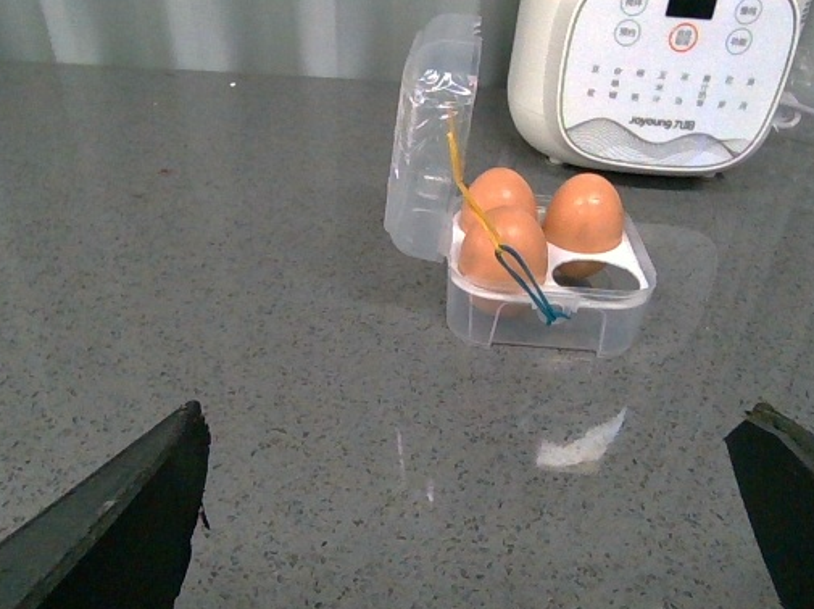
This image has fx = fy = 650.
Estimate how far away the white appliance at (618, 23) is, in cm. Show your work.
Physical size ≈ 19.2 cm
Edge pixels: (518, 16), (798, 38)
Size in pixels = √((798 - 518)² + (38 - 16)²) = 281 px
Depth = focal length · physical size / size in pixels = 650 · 19.2 / 281 = 44.4 cm
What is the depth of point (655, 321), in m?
0.345
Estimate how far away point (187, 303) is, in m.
0.338
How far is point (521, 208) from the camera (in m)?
0.320
